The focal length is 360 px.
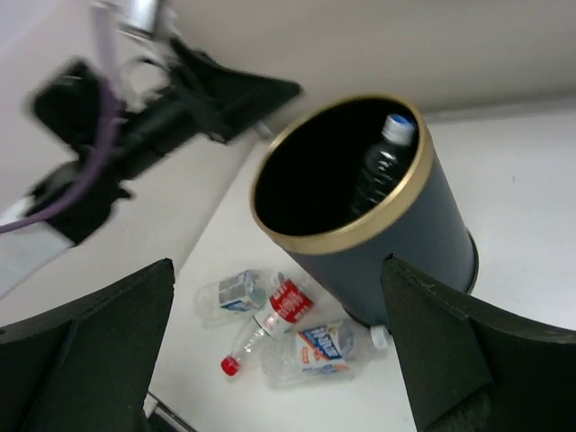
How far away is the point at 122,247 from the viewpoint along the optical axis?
81.1 cm

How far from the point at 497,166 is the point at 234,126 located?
479mm

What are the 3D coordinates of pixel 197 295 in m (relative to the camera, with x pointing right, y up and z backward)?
(-0.209, -0.174, -0.805)

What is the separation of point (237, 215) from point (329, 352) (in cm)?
49.0

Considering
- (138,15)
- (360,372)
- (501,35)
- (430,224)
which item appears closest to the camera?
(138,15)

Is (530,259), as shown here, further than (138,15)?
Yes

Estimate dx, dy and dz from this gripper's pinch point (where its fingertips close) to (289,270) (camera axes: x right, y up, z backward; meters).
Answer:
(0.004, -0.083, -0.553)

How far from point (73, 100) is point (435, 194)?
0.35 meters

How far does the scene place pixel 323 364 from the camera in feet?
1.62

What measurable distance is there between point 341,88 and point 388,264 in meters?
0.76

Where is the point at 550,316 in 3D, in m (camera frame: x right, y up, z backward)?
(0.320, -0.120, -0.431)

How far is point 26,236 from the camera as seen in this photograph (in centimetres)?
33.0

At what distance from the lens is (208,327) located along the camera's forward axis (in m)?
0.73

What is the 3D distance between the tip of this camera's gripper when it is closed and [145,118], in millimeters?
267

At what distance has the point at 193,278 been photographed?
0.85m

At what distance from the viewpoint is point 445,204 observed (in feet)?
1.28

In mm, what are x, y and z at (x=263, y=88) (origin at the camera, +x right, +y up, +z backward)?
(-23, 114, -311)

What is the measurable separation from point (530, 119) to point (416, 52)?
233mm

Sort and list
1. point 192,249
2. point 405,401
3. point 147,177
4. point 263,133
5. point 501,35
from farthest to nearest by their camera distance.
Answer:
point 263,133 > point 192,249 > point 147,177 > point 501,35 > point 405,401

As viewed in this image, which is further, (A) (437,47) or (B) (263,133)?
(B) (263,133)

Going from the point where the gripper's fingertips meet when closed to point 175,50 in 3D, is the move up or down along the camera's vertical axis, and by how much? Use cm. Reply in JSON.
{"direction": "up", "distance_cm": 15.7}

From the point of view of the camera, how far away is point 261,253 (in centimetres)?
77.3

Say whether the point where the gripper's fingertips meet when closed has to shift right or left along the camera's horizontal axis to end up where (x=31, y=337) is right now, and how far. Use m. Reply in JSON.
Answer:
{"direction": "left", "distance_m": 0.048}

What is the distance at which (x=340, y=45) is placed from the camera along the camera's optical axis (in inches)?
28.55

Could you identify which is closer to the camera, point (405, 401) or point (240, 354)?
point (405, 401)

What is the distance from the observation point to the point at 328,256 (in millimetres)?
371

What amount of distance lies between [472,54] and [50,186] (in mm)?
670
